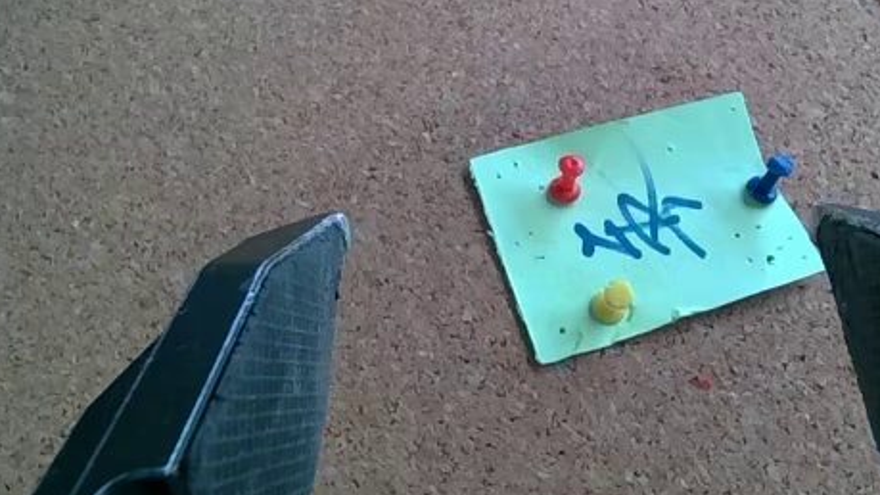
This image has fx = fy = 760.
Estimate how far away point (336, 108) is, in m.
0.193
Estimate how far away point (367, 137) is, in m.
0.190
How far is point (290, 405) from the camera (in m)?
0.080
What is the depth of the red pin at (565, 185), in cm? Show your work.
Actual span ≈ 1.2 cm
Edges: (558, 204), (578, 158)
Apparent span = √((578 - 558)² + (204 - 158)²) = 50 px
Distance from the camera = focal length · actual span / apparent span = 760 · 1.2 / 50 = 18.2 cm
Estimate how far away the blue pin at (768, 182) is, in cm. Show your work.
Actual span ≈ 1.4 cm
Edges: (753, 200), (792, 157)
Apparent span = √((792 - 753)² + (200 - 157)²) = 58 px
Distance from the camera = focal length · actual span / apparent span = 760 · 1.4 / 58 = 18.3 cm
